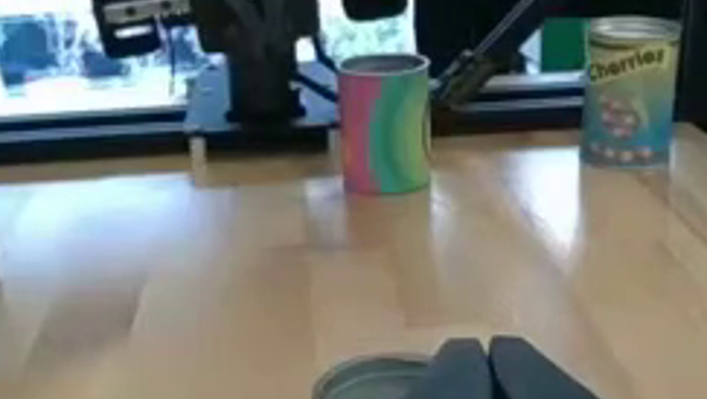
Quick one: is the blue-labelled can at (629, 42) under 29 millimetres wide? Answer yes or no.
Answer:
No.
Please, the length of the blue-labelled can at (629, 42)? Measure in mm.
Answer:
I make the blue-labelled can at (629, 42) about 104 millimetres.
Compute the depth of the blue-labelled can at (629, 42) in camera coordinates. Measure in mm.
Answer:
Looks like 656 millimetres.
